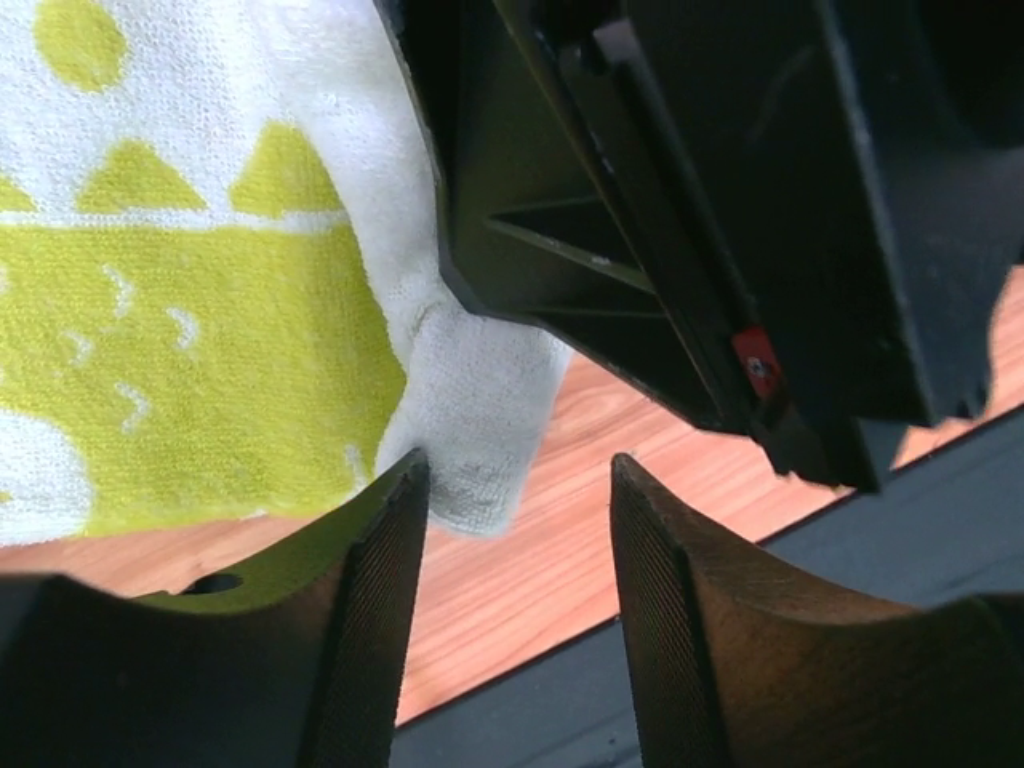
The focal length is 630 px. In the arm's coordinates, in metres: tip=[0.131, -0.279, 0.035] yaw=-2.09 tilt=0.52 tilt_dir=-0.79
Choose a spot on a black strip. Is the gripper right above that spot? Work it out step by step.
Black strip: pixel (940, 536)
Going straight down, the gripper lands at: (518, 474)
Error right in the image ≈ 0.151 m
Error up in the image ≈ -0.049 m
Image right, in the arm's axes = (cos(yaw), sin(yaw)) = (cos(-2.09), sin(-2.09)) = (-0.496, -0.868)
Image up, in the arm's axes = (-sin(yaw), cos(yaw)) = (0.868, -0.496)
Move = error right * image right + error up * image up = 0.151 * (-0.496, -0.868) + (-0.049) * (0.868, -0.496) = (-0.117, -0.107) m
Target = tip + move = (0.131, -0.279) + (-0.117, -0.107) = (0.014, -0.386) m
Distance to move = sqrt((-0.117)^2 + (-0.107)^2) = 0.159 m
Lined up (within 0.02 m)? 0.159 >= 0.02, so no
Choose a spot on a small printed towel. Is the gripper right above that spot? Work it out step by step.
Small printed towel: pixel (236, 335)
Going straight down, the gripper lands at: (518, 474)
Error right in the image ≈ -0.063 m
Error up in the image ≈ 0.033 m
Image right, in the arm's axes = (cos(yaw), sin(yaw)) = (cos(-2.09), sin(-2.09)) = (-0.496, -0.868)
Image up, in the arm's axes = (-sin(yaw), cos(yaw)) = (0.868, -0.496)
Move = error right * image right + error up * image up = -0.063 * (-0.496, -0.868) + 0.033 * (0.868, -0.496) = (0.060, 0.038) m
Target = tip + move = (0.131, -0.279) + (0.060, 0.038) = (0.191, -0.241) m
Distance to move = sqrt(0.060^2 + 0.038^2) = 0.071 m
Lined up (within 0.02 m)? 0.071 >= 0.02, so no
